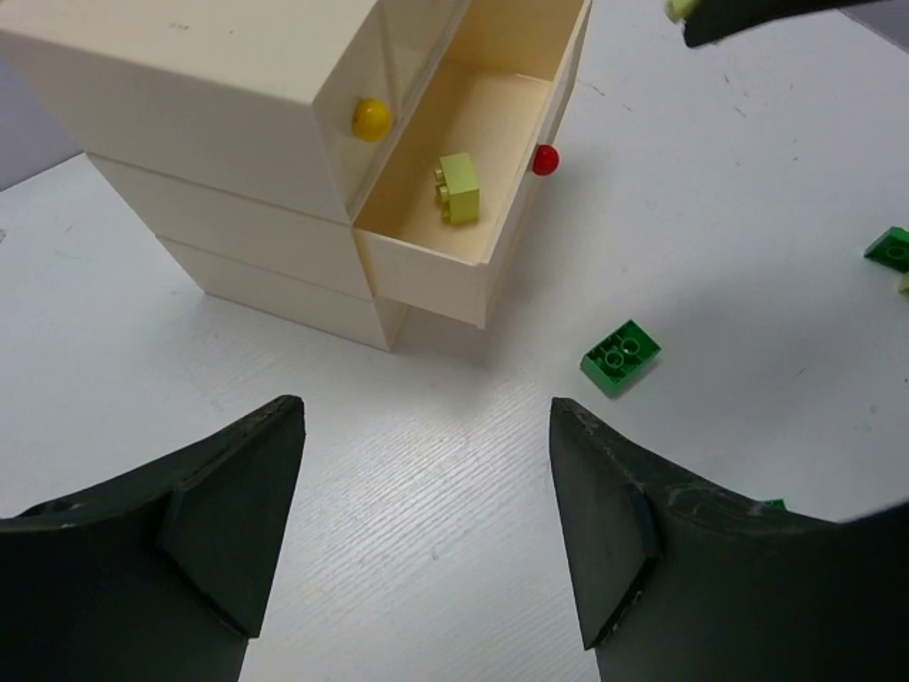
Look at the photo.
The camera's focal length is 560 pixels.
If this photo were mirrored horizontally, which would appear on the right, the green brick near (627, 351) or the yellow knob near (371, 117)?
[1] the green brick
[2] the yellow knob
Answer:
2
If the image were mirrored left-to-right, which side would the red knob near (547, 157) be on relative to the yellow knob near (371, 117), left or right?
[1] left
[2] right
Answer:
1
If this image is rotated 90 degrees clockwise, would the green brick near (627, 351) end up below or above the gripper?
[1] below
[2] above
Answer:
1
